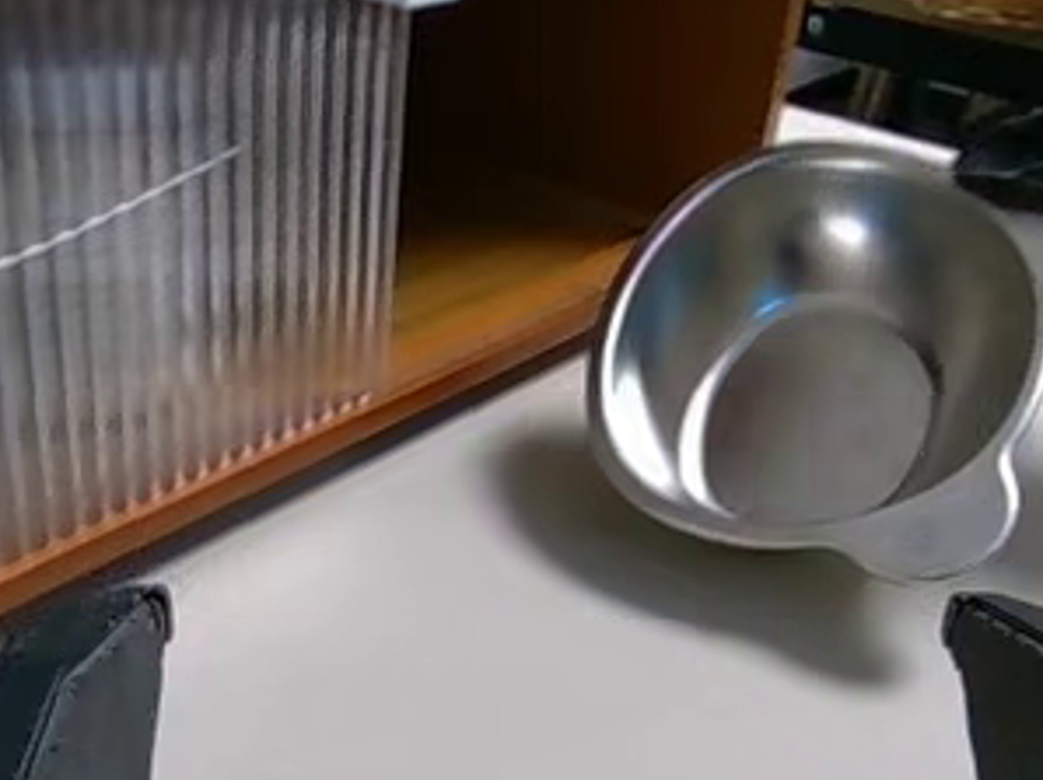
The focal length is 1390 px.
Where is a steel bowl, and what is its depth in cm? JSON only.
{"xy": [827, 337], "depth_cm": 39.8}
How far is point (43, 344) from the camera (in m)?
0.29
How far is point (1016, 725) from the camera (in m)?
0.10
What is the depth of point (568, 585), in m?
0.35
